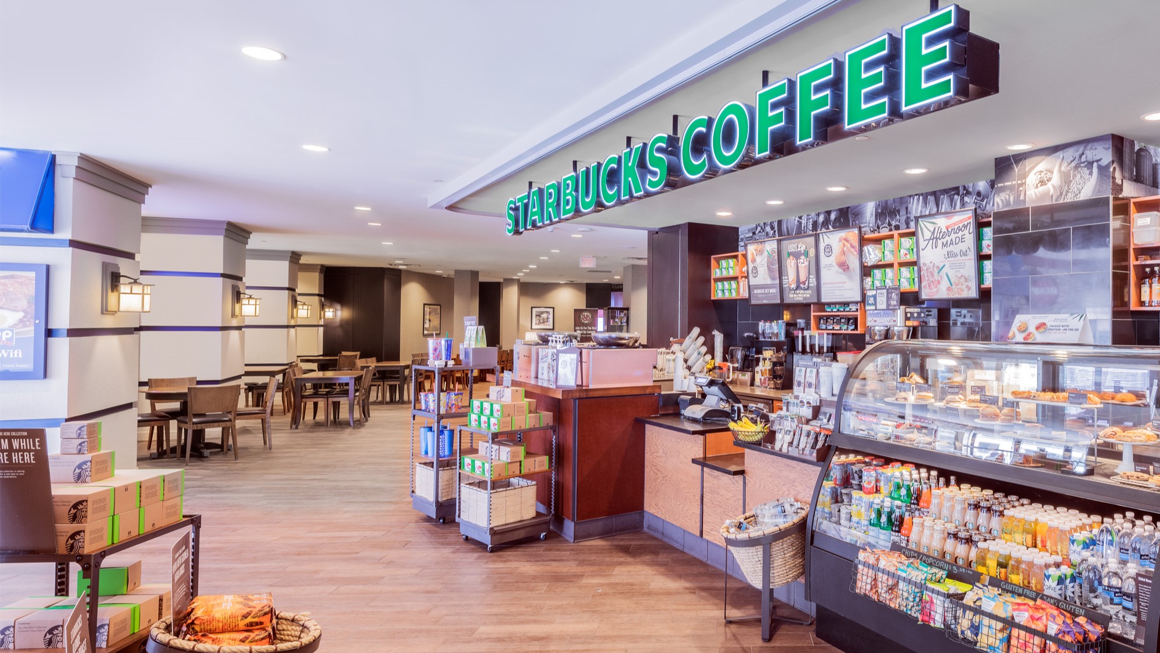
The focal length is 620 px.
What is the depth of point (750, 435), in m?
3.910
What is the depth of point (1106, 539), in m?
2.188
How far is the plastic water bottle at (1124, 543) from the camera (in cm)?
214.1
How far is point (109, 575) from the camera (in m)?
2.521
